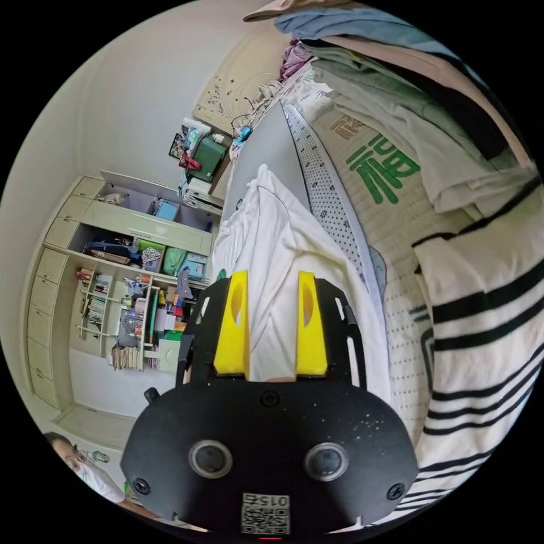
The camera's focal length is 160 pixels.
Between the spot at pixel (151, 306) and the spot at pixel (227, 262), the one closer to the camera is the spot at pixel (227, 262).
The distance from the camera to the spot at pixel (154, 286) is 6.9 feet.
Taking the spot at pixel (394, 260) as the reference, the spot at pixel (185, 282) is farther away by 5.6 feet.
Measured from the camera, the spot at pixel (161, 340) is 6.1 feet away.
